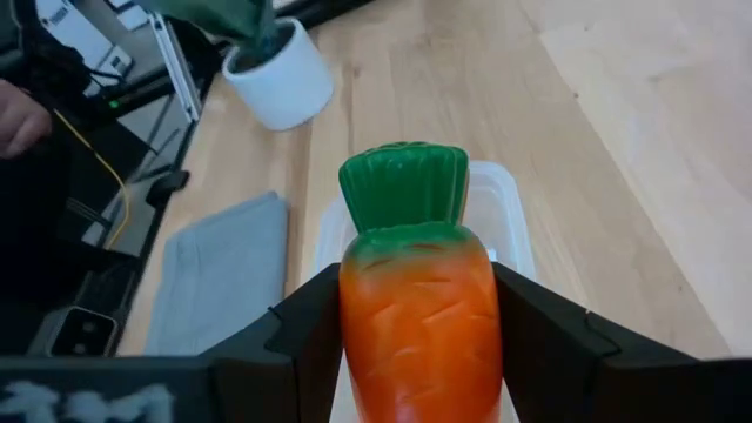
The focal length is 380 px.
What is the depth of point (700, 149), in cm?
23.1
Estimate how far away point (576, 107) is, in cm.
28.5
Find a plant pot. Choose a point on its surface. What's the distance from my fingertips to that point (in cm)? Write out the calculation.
Where the fingertips would meet: at (414, 277), depth ≈ 10.9 cm
Plant pot: at (286, 87), depth ≈ 38.2 cm
Ahead = object depth - fingertip depth = 38.2 - 10.9 = 27.3 cm
Right of the fingertips ≈ -10.3 cm
Down from the fingertips ≈ -14.5 cm
Straight-line distance = sqrt(ahead^2 + right^2 + down^2) = sqrt(27.3^2 + (-10.3)^2 + (-14.5)^2) = 32.6 cm
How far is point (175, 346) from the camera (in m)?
0.29
